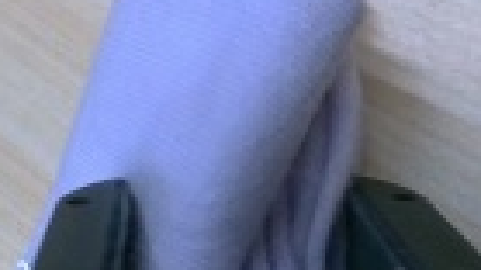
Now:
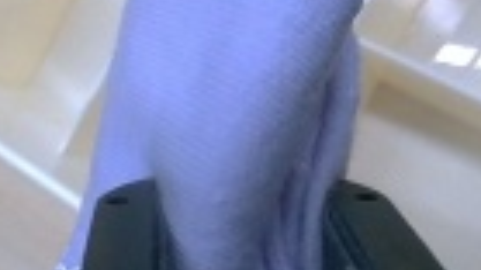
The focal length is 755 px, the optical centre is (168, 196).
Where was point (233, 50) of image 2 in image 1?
moved
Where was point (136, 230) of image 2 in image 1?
on the gripper
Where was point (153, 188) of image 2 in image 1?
moved
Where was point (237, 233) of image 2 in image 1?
moved
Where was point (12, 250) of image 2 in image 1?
out of view
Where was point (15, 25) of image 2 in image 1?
out of view
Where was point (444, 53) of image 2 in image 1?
out of view
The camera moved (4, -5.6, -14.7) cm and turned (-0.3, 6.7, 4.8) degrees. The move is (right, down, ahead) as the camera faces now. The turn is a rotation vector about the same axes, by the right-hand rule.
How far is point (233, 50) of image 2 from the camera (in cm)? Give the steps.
Same point in image 1: it moved, so can't triangulate
Depth ≈ 9.0 cm
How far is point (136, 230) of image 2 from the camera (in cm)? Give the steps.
Same point in image 1: it moves with the camera, so can't triangulate
Depth ≈ 8.7 cm
